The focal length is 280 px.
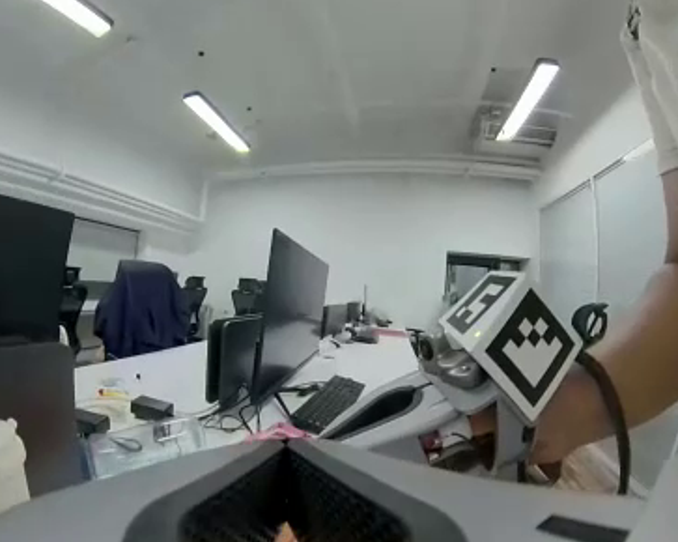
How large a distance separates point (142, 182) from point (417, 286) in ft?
13.472

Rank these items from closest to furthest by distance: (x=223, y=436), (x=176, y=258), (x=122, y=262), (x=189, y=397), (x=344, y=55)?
(x=223, y=436) < (x=189, y=397) < (x=122, y=262) < (x=344, y=55) < (x=176, y=258)

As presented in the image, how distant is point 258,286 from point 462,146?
3.495 metres

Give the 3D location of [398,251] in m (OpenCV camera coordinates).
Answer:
(0.828, -0.274, 3.943)

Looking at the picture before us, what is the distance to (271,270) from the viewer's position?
55.0 cm

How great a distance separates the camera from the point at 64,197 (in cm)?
232.1

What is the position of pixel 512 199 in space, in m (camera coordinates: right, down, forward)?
(2.464, -1.028, 3.782)

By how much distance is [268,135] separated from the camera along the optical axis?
417.4 cm

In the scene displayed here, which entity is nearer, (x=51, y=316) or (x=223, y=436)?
(x=51, y=316)

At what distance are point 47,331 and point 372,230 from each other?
3870mm

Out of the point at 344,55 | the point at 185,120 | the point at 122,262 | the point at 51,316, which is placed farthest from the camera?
the point at 185,120

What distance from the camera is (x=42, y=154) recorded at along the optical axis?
1894mm

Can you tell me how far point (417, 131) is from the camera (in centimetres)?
398.9

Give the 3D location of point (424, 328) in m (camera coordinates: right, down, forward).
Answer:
(1.172, 0.753, 3.768)

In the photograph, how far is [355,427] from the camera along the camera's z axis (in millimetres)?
207

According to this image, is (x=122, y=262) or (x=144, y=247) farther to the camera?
(x=144, y=247)

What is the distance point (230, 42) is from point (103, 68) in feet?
4.899

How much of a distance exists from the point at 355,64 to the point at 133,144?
9.937ft

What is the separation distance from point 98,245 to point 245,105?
277.7 cm

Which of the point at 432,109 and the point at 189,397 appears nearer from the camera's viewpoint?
the point at 189,397

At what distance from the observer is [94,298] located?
2789 millimetres

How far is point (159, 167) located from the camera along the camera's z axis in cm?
359.3

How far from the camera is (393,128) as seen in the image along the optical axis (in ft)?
13.020
